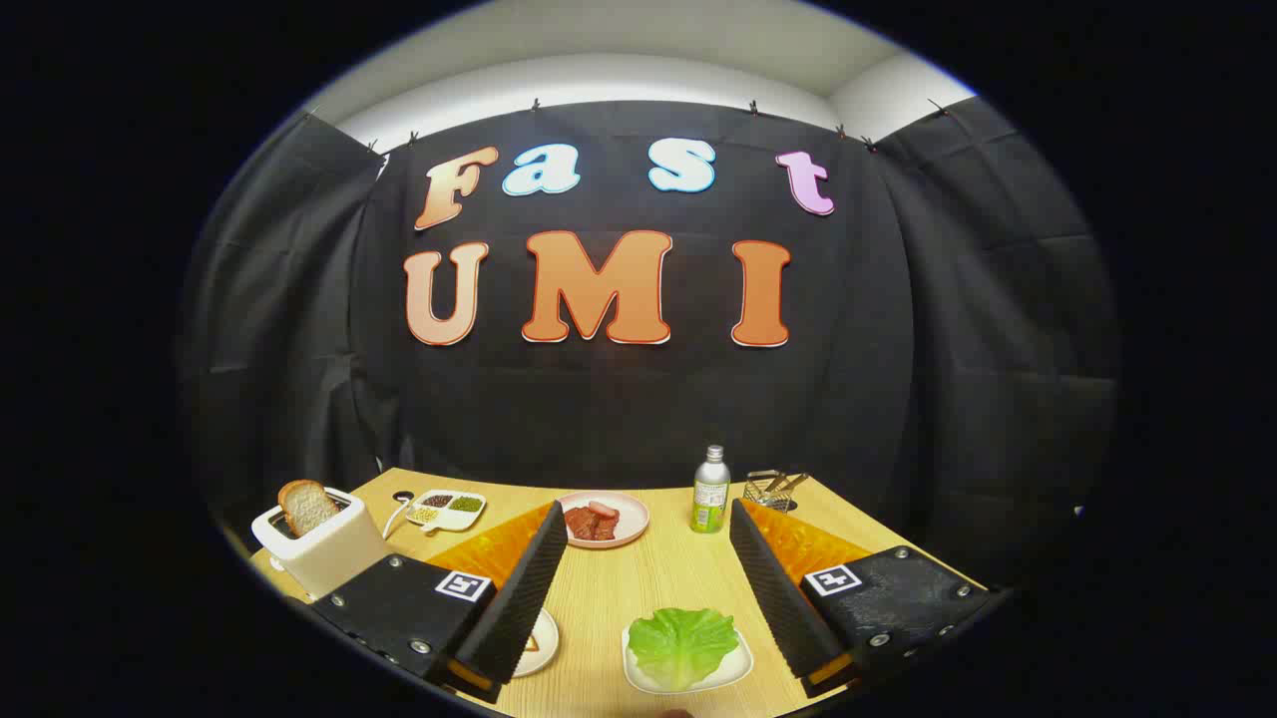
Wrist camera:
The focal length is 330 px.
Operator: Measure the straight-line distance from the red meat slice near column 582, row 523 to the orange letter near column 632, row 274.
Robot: 635 millimeters
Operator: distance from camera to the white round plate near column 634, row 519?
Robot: 583 millimeters
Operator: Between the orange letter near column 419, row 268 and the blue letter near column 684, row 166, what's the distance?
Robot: 855 millimeters
